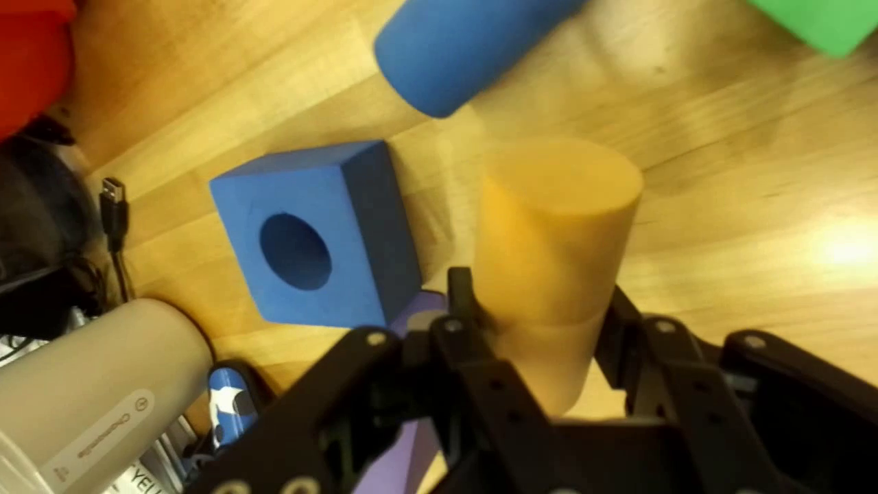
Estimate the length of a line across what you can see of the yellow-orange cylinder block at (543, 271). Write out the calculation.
Actual span ≈ 3.6 cm
Edge pixels: (474, 251), (612, 292)
Span in pixels = sqrt((612 - 474)^2 + (292 - 251)^2) = 144 px
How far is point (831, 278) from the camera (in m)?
0.177
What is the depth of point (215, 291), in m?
0.326
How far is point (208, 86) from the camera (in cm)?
25.0
